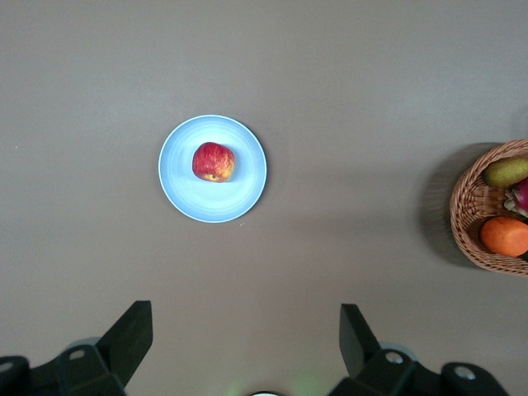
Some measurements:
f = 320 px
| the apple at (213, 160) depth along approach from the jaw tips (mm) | 371 |
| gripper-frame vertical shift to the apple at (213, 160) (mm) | 97 up |
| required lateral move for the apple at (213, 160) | left |
